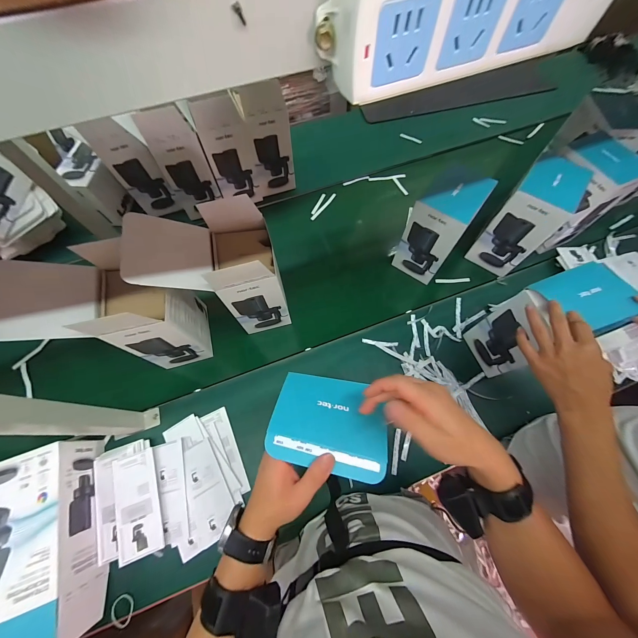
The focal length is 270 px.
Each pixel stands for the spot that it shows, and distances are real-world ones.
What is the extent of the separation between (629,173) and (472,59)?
723 millimetres

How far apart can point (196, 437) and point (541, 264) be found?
3.275 feet

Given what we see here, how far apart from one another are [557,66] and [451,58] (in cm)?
162.6

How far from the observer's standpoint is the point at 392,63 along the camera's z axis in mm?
149

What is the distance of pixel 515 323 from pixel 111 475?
2.802ft

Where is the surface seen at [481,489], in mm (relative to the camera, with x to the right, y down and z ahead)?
(180, 189, 298)

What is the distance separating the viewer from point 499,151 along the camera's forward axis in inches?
40.55

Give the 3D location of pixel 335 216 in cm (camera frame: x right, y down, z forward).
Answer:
(6.3, -38.8, 101.9)

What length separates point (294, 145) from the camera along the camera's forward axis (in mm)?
1094

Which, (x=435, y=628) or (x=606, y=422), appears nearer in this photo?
(x=435, y=628)

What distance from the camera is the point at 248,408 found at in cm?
62.8

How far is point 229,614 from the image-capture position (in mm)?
270

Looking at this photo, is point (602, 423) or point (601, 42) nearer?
point (602, 423)

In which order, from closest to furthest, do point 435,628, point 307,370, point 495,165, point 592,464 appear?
1. point 435,628
2. point 592,464
3. point 307,370
4. point 495,165

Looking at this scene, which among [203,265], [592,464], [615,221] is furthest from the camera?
[615,221]

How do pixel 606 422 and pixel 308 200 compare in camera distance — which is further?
pixel 308 200

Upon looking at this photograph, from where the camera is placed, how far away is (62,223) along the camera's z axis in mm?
824

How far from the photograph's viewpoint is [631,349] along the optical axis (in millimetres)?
610

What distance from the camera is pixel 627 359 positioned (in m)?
0.63

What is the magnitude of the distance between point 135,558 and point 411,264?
0.86m

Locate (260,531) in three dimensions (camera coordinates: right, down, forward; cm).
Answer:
(-6.5, 23.7, 29.9)

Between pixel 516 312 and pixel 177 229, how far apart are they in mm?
639

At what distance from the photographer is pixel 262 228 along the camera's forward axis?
55.0cm
